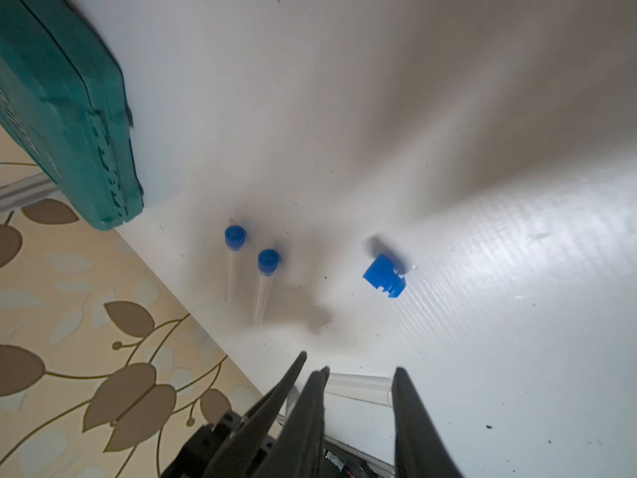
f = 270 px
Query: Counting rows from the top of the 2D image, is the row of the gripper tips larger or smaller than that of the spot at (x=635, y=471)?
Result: The row number is smaller for the gripper tips.
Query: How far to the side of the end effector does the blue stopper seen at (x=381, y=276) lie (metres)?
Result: Something like 0.014 m to the right.
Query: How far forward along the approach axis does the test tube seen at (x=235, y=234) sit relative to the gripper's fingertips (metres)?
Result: The test tube seen at (x=235, y=234) is 0.134 m ahead.
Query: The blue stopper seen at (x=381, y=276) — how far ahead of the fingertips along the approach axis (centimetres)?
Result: 5.1 cm or so.
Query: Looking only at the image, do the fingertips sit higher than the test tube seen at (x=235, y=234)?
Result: No.
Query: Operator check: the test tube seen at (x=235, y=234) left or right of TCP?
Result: The test tube seen at (x=235, y=234)? left.
